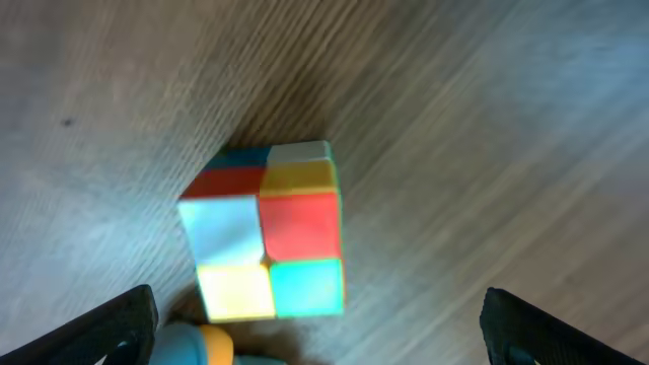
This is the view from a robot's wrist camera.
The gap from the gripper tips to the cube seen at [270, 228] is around 1.1 inches.
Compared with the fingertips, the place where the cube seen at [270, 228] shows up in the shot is higher.
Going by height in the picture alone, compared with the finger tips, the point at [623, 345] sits lower.
